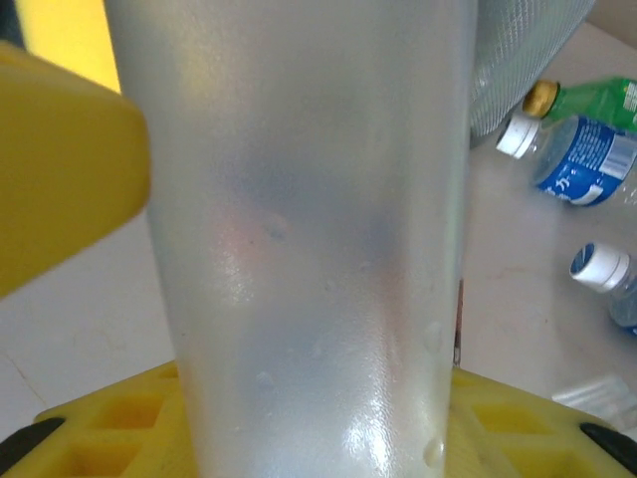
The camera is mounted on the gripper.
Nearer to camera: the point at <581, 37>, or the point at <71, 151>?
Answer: the point at <71, 151>
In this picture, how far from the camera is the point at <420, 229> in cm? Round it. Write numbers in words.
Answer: five centimetres
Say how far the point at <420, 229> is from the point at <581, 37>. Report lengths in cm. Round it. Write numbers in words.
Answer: fifty-four centimetres
